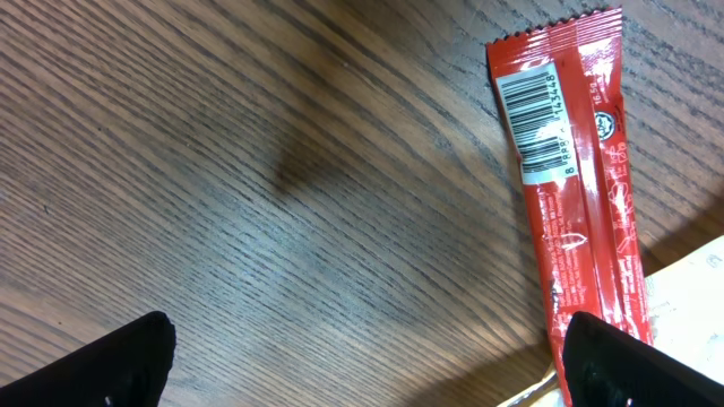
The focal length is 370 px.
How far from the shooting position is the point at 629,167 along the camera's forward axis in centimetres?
10.7

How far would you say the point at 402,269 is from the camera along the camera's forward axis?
0.439ft

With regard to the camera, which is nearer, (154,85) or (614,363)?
(614,363)

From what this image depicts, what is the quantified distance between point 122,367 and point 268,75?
0.279ft

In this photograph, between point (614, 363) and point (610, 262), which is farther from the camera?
point (610, 262)

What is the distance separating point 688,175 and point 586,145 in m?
0.039

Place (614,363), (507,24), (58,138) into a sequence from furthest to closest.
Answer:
1. (58,138)
2. (507,24)
3. (614,363)

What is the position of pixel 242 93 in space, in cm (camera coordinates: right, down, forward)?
(-3.8, -3.5, 11.5)

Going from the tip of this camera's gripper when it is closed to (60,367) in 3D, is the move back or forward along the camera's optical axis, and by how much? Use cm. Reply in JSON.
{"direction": "back", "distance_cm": 3.0}

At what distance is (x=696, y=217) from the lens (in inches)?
4.61

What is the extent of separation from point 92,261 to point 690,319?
226mm

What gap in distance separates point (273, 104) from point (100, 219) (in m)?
0.083

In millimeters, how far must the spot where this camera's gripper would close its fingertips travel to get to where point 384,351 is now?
60

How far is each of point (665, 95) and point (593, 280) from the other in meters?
0.058

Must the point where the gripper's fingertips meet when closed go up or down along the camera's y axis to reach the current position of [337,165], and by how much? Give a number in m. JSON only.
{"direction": "up", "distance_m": 0.046}

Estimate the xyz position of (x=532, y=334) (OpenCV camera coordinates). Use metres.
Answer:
(0.064, 0.050, 0.140)

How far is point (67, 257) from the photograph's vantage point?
5.70 inches

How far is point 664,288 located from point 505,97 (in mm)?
90

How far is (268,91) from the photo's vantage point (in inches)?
4.49

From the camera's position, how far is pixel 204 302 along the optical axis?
14.7 cm

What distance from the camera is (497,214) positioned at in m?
0.123

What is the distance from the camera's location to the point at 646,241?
12.1cm

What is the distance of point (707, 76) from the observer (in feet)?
0.335

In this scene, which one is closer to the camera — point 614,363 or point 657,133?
point 614,363

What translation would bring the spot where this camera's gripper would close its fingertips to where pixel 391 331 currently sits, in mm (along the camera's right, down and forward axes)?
(12, 17, 50)

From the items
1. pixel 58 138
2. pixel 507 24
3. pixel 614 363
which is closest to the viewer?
pixel 614 363

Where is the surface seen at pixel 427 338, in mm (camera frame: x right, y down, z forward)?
(25, 53, 144)
